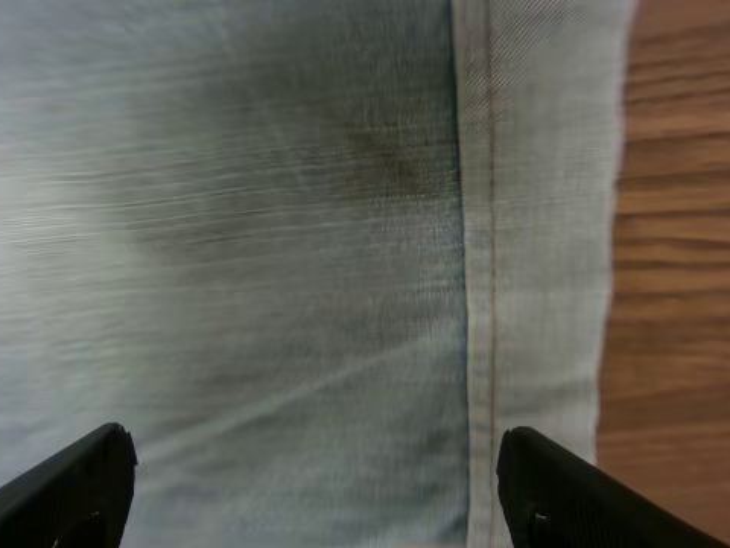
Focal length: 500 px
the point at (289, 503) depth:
16.1 centimeters
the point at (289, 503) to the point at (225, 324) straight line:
6.7 centimeters
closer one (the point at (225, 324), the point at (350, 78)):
the point at (350, 78)
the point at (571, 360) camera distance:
14.3 centimeters
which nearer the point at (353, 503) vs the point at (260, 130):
the point at (260, 130)
